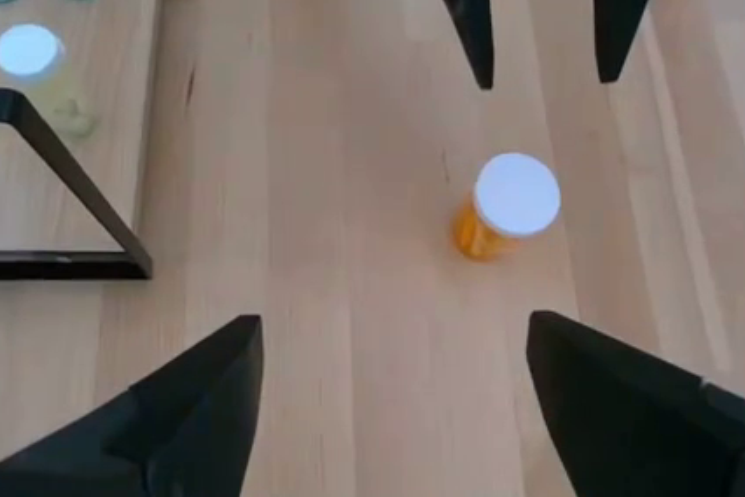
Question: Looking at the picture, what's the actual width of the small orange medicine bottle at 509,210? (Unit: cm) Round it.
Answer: 4cm

